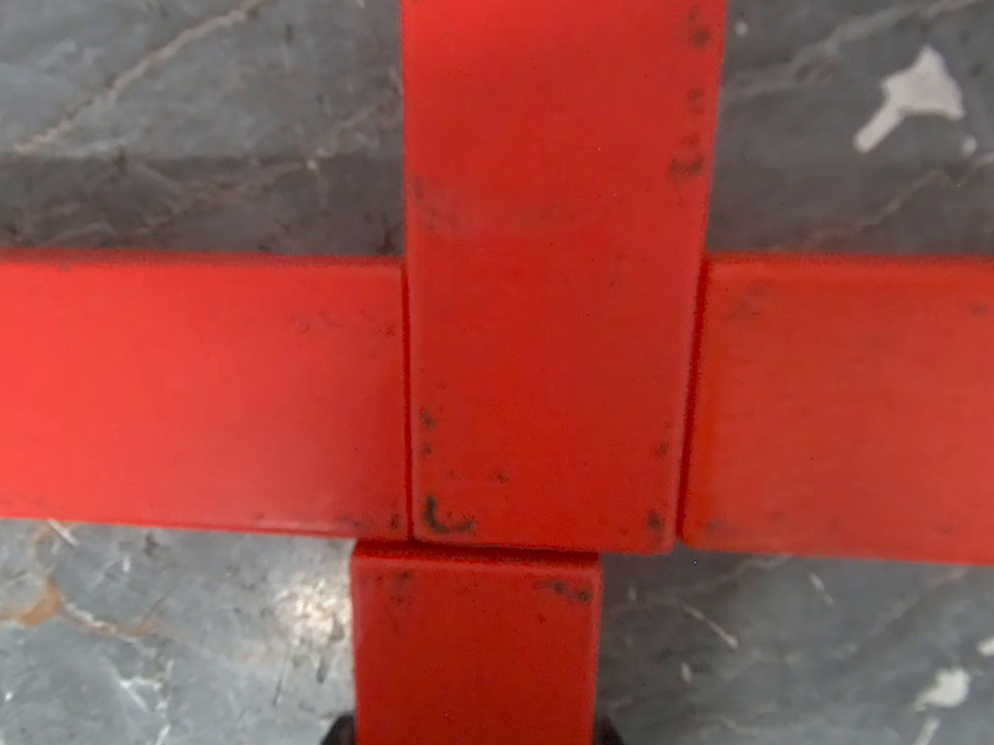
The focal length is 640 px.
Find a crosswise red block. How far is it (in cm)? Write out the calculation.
Location: (131, 388)
Edge pixels: (139, 524), (146, 252)
Size in pixels = sqrt((146 - 139)^2 + (524 - 252)^2) = 272 px
Physical size ≈ 3.0 cm
Distance = focal length * physical size / size in pixels = 640 * 3.0 / 272 = 7.1 cm
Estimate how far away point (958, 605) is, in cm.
8.7
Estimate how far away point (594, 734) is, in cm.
8.6
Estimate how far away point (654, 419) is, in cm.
6.7
